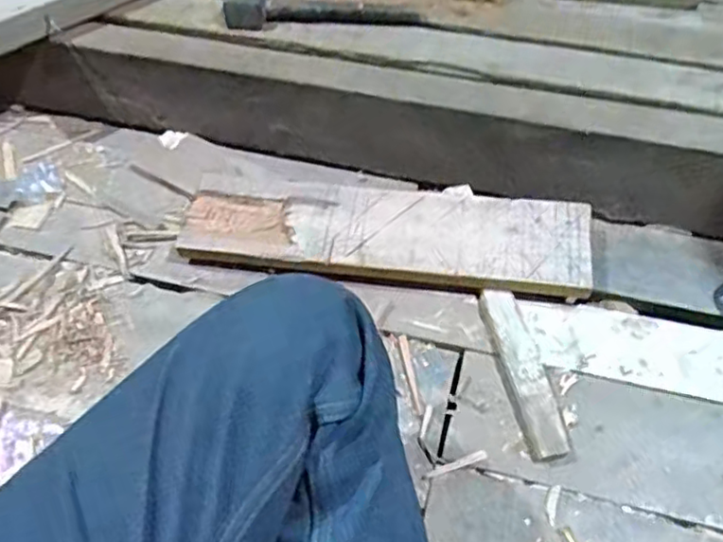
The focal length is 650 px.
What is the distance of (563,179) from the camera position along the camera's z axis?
2.511 feet

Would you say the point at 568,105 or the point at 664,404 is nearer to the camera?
the point at 664,404

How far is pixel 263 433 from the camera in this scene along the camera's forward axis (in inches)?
16.50

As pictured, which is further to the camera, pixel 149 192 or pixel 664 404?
pixel 149 192

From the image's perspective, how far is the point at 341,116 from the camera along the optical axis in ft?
2.65

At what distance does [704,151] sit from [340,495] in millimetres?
545

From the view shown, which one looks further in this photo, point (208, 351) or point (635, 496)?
point (635, 496)

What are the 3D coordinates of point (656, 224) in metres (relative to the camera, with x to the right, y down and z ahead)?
(0.358, -0.057, 0.795)

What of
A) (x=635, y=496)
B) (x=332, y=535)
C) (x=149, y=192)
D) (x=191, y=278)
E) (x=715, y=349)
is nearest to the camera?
(x=332, y=535)

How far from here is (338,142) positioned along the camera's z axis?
846 millimetres

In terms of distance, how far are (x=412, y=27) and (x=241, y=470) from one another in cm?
62.2

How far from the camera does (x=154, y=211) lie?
84.5 cm

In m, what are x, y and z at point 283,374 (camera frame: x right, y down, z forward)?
(-0.051, 0.068, 0.430)

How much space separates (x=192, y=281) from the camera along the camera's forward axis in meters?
0.78

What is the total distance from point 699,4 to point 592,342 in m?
0.46

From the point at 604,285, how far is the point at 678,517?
0.840ft

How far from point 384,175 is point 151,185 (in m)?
0.31

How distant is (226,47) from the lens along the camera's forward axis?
2.754ft

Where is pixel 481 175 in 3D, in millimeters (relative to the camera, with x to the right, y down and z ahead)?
(146, -116, 800)

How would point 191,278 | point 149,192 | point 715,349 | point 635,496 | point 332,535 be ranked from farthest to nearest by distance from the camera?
point 149,192 → point 191,278 → point 715,349 → point 635,496 → point 332,535

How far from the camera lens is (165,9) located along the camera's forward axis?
0.92m

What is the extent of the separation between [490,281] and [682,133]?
264 mm

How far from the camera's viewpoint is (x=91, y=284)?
0.78m
